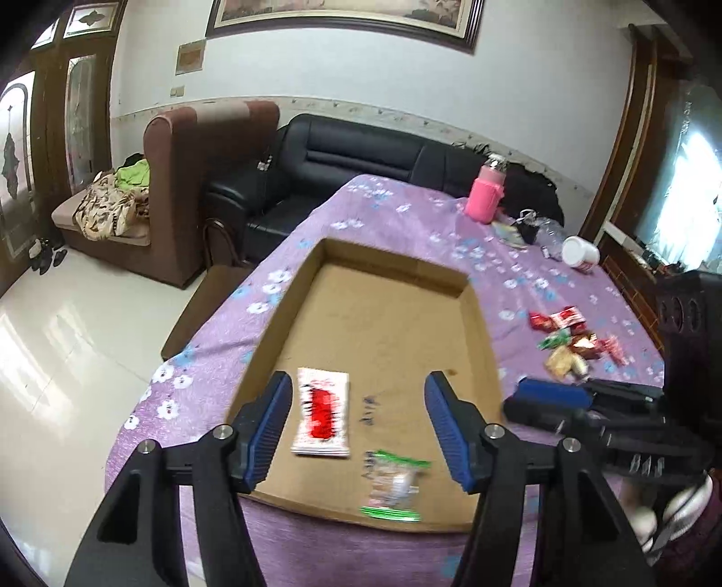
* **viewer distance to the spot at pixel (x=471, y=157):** 1.4 metres
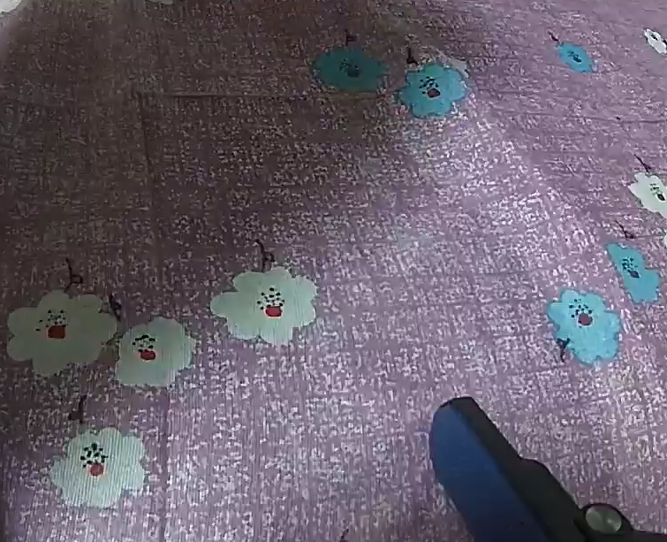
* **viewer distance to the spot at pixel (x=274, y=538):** 0.1 metres
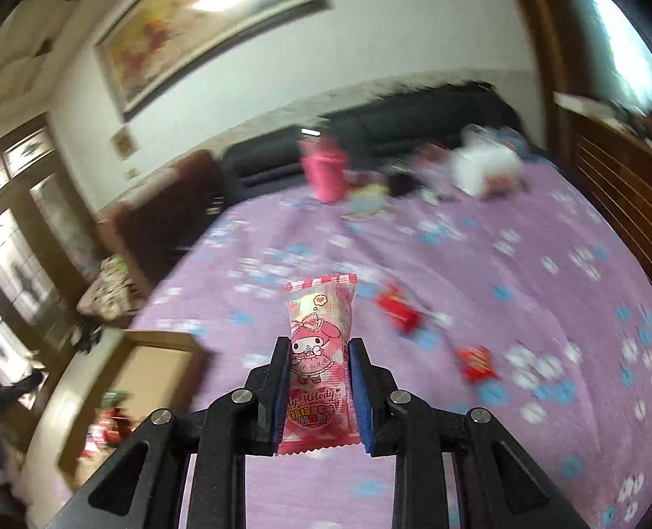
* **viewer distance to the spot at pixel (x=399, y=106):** 1.2 metres
